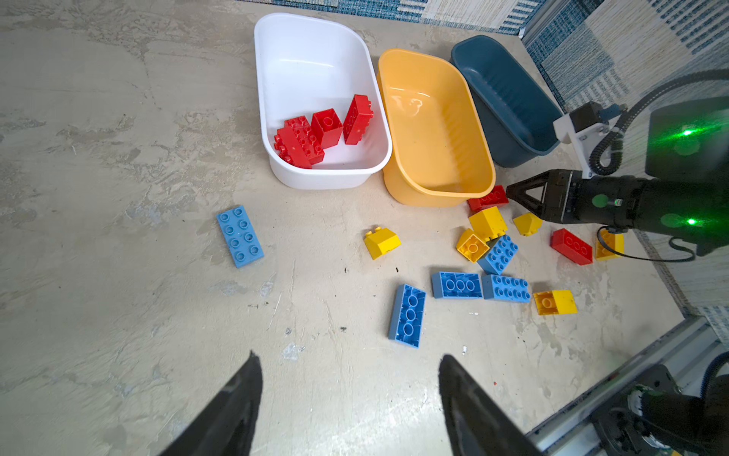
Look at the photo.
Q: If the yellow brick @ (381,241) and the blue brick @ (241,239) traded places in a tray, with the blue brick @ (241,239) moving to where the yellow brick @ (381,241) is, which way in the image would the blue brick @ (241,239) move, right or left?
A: right
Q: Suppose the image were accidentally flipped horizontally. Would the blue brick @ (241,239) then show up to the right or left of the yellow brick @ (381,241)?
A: right
